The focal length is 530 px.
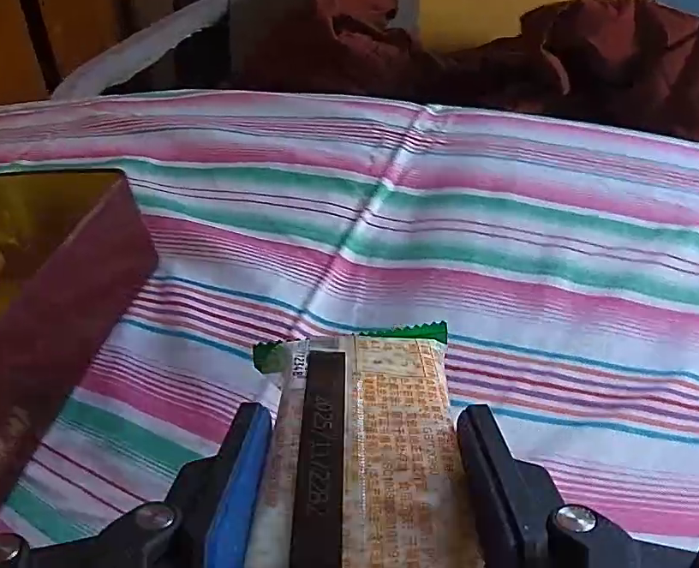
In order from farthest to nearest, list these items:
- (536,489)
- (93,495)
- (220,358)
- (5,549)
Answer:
(220,358)
(93,495)
(536,489)
(5,549)

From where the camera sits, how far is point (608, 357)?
0.631 feet

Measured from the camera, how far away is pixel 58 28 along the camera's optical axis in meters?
1.021

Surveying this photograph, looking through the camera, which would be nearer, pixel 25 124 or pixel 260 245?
pixel 260 245

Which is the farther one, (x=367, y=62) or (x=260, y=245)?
(x=367, y=62)

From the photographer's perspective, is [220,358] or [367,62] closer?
[220,358]

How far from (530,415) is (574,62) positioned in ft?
1.419

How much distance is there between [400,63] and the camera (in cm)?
57.9

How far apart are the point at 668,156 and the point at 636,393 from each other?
21.5 cm

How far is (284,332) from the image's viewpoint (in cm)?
22.0

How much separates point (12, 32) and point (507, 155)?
3.789ft

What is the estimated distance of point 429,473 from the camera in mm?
104

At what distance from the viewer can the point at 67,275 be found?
0.193m

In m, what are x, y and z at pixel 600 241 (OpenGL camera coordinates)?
(0.128, 0.022, -0.246)

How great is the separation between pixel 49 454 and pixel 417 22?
2.792ft

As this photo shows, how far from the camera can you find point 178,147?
35.9 centimetres

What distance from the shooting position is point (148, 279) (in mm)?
254

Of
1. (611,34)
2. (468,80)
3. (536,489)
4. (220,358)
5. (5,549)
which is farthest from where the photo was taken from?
(468,80)

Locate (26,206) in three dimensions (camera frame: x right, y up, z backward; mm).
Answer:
(-198, 47, -276)

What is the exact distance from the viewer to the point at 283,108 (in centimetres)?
38.8

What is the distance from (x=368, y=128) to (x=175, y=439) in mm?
247

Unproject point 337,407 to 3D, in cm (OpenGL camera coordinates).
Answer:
(-0.3, -2.9, -12.0)

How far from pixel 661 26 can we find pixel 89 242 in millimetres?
519
